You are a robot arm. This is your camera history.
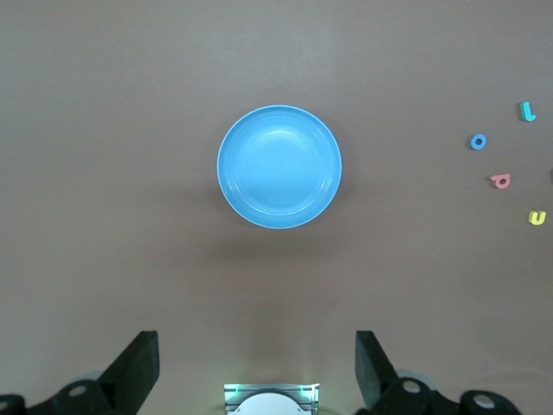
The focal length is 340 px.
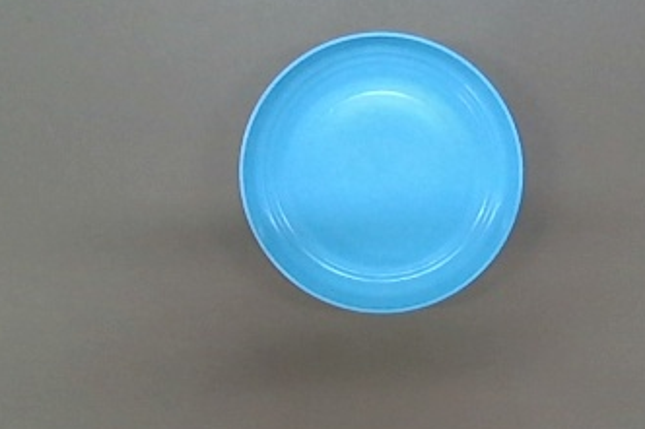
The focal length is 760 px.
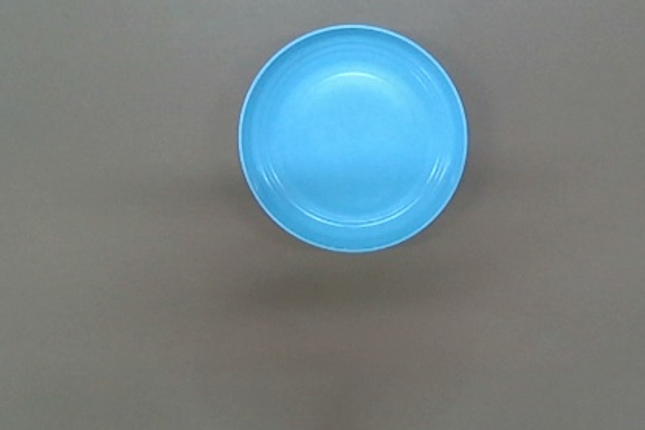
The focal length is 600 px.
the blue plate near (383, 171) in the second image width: 0.196 meters
